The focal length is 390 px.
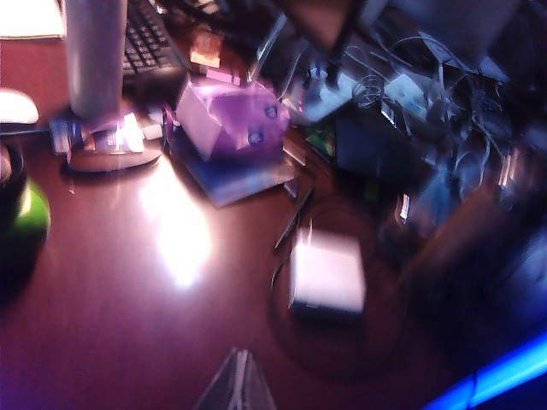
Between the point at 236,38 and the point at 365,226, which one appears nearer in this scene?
the point at 365,226

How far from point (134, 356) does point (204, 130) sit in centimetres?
28.3

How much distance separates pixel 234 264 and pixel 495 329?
33.7 centimetres

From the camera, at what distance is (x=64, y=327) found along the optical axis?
0.342 meters

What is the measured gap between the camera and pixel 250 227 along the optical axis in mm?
491

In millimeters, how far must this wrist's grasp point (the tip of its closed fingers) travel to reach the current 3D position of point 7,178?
296

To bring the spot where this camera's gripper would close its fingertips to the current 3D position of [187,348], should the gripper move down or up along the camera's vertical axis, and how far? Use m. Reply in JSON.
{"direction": "down", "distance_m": 0.097}

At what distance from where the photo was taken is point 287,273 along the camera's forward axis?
1.496 ft

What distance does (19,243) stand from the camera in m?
0.333

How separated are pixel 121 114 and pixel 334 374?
0.448 m

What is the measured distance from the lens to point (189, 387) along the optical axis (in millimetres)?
337

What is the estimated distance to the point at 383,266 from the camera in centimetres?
51.0

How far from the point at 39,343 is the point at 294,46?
64.6 centimetres

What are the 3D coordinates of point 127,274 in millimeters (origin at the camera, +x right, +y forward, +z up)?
(-153, 395, -72)

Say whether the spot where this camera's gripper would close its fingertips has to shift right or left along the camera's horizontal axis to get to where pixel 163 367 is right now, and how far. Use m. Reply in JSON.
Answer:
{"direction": "left", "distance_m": 0.092}

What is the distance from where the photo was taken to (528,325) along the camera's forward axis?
1.673ft

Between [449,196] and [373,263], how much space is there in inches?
6.01

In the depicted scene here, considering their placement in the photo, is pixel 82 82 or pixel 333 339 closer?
pixel 333 339

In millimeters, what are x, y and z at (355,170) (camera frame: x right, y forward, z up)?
(119, 595, 51)

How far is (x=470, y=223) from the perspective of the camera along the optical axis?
0.403 meters

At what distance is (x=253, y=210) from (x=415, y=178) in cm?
28.2

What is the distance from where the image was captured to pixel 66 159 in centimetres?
47.8

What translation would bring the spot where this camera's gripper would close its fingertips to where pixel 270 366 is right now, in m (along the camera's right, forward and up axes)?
(0.001, 0.276, -0.118)

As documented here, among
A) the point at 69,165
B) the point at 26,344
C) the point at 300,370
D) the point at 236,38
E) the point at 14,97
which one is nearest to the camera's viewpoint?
the point at 26,344

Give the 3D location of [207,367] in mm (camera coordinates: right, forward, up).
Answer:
(-64, 353, -148)

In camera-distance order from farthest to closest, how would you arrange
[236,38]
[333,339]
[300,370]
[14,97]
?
[236,38] → [14,97] → [333,339] → [300,370]
